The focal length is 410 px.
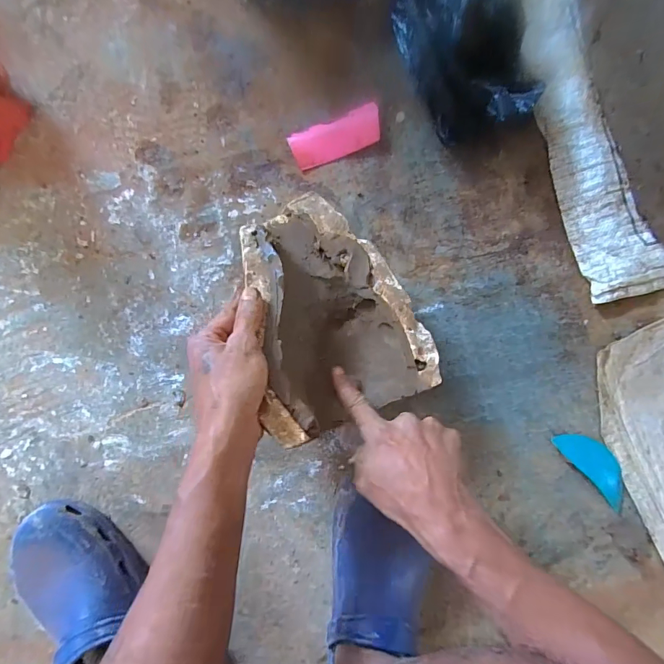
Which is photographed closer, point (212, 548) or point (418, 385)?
point (212, 548)

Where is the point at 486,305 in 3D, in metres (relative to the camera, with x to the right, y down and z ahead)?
(0.185, -0.032, 0.492)

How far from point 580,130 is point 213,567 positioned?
1.920ft

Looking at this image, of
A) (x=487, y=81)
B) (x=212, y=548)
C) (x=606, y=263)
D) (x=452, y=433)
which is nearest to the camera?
(x=212, y=548)

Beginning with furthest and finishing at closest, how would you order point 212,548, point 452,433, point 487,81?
point 487,81
point 452,433
point 212,548

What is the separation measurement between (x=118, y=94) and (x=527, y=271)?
1.705ft

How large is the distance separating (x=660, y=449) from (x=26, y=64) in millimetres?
858

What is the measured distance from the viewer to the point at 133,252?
1.575ft

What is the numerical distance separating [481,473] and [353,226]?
1.093 ft

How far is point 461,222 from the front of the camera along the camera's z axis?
491mm

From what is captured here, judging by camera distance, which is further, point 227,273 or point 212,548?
point 227,273

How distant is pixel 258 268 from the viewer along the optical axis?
1.327 ft

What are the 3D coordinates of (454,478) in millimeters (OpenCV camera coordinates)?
(109, 131, 365)

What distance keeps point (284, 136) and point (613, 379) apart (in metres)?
0.486

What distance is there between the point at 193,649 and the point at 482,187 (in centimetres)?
51.9

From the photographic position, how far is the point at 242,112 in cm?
47.3

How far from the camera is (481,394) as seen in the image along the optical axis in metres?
0.498

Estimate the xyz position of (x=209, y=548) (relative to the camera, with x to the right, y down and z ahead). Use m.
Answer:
(-0.087, 0.154, 0.293)

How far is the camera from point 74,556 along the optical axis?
436 mm

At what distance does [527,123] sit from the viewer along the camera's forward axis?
47.6 cm

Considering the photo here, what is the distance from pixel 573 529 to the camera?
0.503m

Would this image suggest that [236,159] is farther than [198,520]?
Yes

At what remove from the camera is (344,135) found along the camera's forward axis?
477 millimetres
